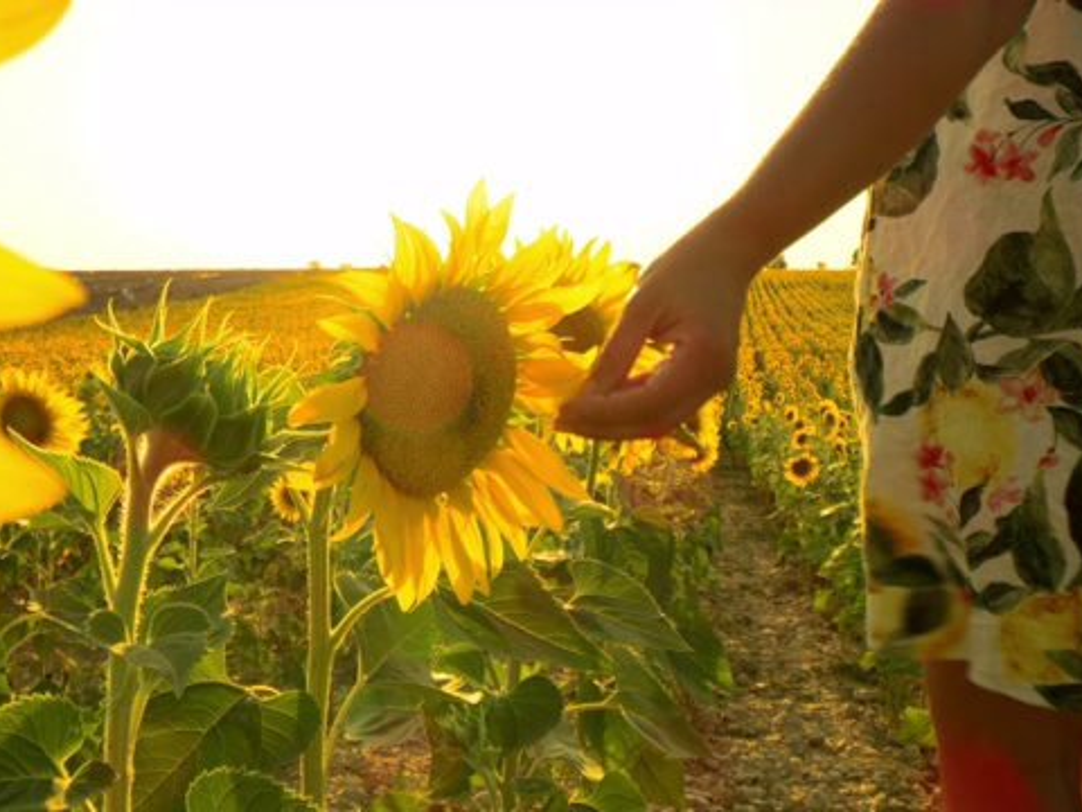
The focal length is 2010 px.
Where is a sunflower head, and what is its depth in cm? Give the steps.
Location: (192, 395)
Edges: (104, 328), (267, 436)
Size in pixels = √((267 - 104)² + (436 - 328)²) = 196 px
Real size ≈ 10.5 cm
Distance from the camera = focal length · real size / size in pixels = 2010 · 10.5 / 196 = 107.7 cm
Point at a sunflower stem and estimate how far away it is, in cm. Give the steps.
Location: (318, 646)
Edges: (316, 804), (321, 490)
Size in pixels = √((321 - 316)² + (804 - 490)²) = 314 px
Real size ≈ 19.4 cm
Distance from the camera = focal length · real size / size in pixels = 2010 · 19.4 / 314 = 124.2 cm
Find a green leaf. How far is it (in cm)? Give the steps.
Location: (519, 621)
Edges: (436, 594), (602, 655)
Size in pixels = √((602 - 436)² + (655 - 594)²) = 177 px
Real size ≈ 10.8 cm
Distance from the camera = focal length · real size / size in pixels = 2010 · 10.8 / 177 = 122.6 cm
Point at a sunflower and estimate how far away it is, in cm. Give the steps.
Location: (447, 404)
Edges: (411, 607), (479, 188)
Size in pixels = √((479 - 411)² + (607 - 188)²) = 424 px
Real size ≈ 26.1 cm
Distance from the camera = focal length · real size / size in pixels = 2010 · 26.1 / 424 = 123.7 cm
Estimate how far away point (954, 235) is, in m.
1.297
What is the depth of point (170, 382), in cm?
107.9
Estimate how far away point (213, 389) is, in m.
1.079
